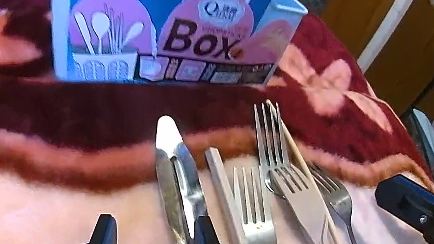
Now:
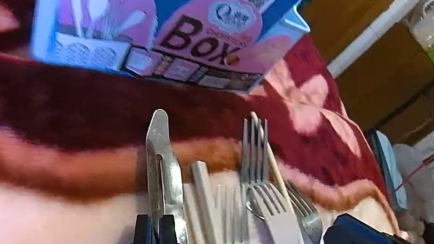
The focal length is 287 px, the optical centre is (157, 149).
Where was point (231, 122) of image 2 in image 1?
[246, 111]
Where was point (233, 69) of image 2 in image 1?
[241, 62]
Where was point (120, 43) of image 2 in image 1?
[128, 54]
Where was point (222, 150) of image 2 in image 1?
[238, 137]
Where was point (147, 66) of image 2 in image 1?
[157, 71]
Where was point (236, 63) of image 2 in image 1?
[241, 55]
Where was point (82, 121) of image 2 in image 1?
[102, 125]
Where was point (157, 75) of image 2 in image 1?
[169, 78]
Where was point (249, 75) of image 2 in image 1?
[259, 66]
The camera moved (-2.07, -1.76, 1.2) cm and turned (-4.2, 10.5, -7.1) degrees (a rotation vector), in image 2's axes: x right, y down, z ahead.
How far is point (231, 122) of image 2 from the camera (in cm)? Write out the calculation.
Same point in image 1: (246, 111)
Lens distortion: small
Without the rotation = (246, 111) rotated by (4.2, -10.5, 7.1) degrees = (197, 99)
Disparity in x = 197 - 231 = -34 px
Pixels from centre = 197 - 157 = 40 px
Depth = (focal length · move right - pixels from centre · move ahead) / disparity = (287 · (-2.07) - 40 · 1.2) / (-34) = (-594.09 - 48) / (-34) = -642.09 / (-34) = 18.9 cm
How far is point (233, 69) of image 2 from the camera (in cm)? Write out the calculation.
Same point in image 1: (241, 62)
Lens distortion: too large to triangulate
Depth ≈ 19.5 cm
